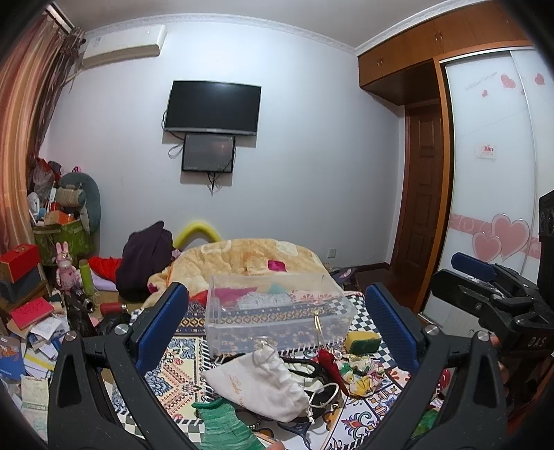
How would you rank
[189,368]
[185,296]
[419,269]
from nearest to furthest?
[185,296] → [189,368] → [419,269]

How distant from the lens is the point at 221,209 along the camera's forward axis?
1689mm

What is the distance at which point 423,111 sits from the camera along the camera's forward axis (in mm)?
1736

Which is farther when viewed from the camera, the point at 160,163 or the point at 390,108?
the point at 390,108

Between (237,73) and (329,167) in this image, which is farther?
(329,167)

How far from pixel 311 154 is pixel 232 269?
1.343m

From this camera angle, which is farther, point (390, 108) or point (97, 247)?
point (390, 108)

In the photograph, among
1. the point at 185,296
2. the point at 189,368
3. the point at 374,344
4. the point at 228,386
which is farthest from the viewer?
the point at 374,344

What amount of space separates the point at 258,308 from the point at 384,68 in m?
2.232

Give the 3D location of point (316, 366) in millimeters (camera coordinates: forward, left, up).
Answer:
(234, -52, -189)

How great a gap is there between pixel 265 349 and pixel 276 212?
163.4 cm

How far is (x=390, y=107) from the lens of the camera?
2035 mm

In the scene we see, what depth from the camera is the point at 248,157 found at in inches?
65.67

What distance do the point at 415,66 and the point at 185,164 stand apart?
2.066 metres

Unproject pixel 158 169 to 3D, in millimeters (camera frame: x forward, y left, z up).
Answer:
(1455, 936, 432)

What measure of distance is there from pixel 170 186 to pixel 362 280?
2080 millimetres

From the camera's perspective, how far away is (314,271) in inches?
39.45

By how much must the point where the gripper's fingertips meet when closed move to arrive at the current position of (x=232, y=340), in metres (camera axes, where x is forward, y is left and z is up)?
(0.162, 0.071, -0.147)

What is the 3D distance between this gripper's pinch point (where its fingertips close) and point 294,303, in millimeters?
379

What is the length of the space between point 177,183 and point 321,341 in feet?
5.133

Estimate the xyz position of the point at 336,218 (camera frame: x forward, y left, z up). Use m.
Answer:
(2.055, -0.581, 0.049)

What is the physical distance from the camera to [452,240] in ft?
3.524

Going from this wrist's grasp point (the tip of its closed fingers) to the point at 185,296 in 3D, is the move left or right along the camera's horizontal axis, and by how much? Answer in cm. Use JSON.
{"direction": "left", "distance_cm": 5.0}

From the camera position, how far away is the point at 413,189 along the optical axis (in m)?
2.034

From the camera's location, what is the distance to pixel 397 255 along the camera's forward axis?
2.266 meters

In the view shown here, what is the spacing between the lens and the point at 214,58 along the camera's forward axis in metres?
1.373

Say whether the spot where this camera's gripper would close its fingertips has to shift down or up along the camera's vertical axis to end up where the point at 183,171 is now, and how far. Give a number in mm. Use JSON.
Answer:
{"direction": "up", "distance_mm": 449}
